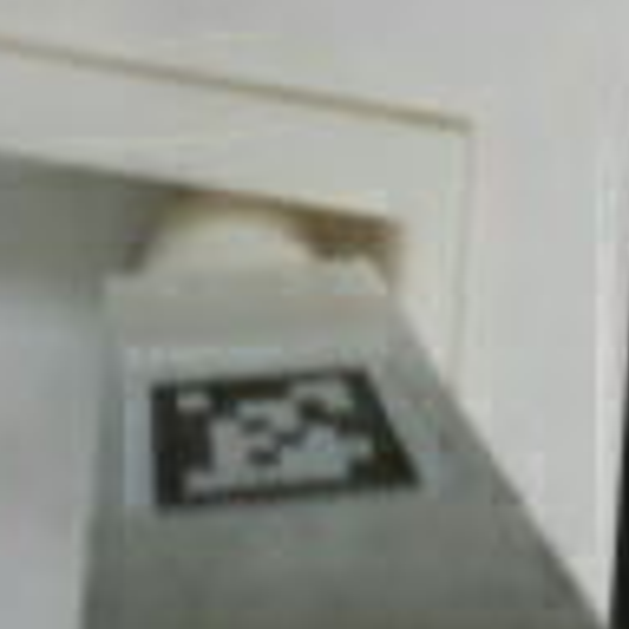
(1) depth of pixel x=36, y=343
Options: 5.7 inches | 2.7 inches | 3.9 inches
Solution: 5.7 inches
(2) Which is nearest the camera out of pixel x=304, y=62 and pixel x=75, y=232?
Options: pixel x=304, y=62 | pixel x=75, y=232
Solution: pixel x=304, y=62
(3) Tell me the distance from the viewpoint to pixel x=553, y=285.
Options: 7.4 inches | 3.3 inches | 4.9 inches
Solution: 4.9 inches
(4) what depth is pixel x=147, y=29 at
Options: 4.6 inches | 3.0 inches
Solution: 4.6 inches
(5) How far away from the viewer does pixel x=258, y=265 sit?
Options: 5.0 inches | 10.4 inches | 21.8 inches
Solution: 5.0 inches
